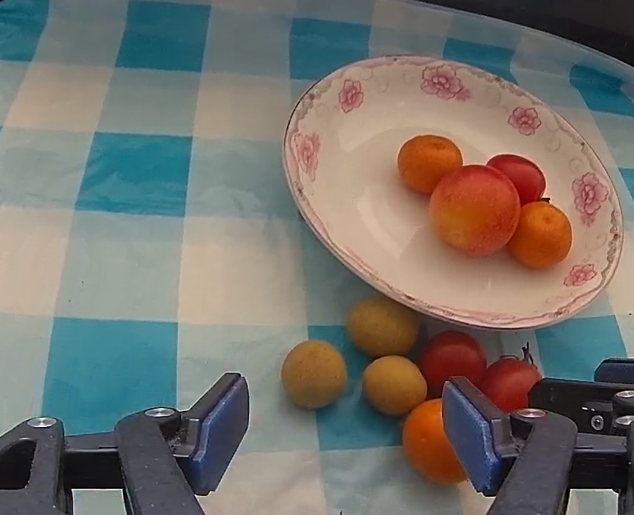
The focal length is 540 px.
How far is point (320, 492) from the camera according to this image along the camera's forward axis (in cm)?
19.7

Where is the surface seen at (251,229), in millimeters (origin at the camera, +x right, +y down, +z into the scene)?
(-32, -14, 262)

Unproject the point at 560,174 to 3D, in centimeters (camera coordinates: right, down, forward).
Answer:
(14.4, -5.0, 29.7)

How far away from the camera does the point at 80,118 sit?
0.923ft

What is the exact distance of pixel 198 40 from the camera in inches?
13.14

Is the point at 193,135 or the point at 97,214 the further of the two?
the point at 193,135

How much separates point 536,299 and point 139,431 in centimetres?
20.4

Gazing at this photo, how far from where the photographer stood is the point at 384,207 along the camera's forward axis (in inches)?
10.84

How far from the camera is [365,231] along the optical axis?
262 millimetres

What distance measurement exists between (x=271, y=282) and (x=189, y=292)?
0.038m

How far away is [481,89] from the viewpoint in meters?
0.318

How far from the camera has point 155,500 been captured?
73 millimetres

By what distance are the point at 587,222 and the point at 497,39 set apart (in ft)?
0.556

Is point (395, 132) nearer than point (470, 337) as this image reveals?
No

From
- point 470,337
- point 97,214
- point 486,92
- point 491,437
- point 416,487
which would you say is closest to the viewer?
point 491,437

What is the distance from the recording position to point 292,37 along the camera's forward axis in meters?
0.350

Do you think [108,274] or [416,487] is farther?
[108,274]

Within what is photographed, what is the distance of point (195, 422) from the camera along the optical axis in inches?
4.08

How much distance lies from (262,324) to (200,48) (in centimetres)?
19.9

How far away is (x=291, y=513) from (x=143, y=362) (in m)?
0.085

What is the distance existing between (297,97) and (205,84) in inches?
2.25

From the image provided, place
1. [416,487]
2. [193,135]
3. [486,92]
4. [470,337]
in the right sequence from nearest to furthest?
[416,487], [470,337], [193,135], [486,92]

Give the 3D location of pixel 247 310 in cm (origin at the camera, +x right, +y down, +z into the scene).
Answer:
(-3.1, 2.3, 23.8)
